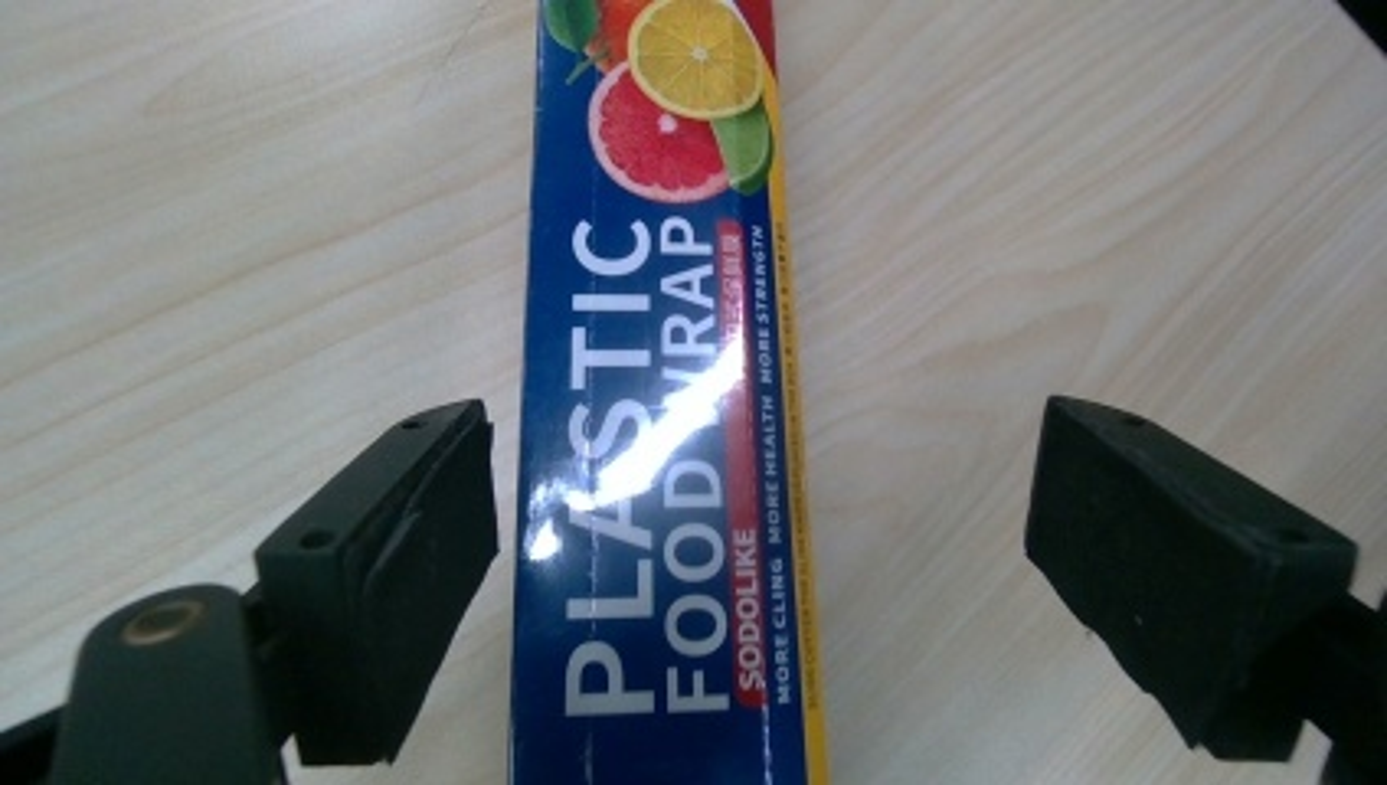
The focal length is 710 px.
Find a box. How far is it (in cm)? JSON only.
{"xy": [665, 695], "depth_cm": 10.9}
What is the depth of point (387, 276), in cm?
17.4
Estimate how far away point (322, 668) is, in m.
0.066
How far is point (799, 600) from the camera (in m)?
0.117
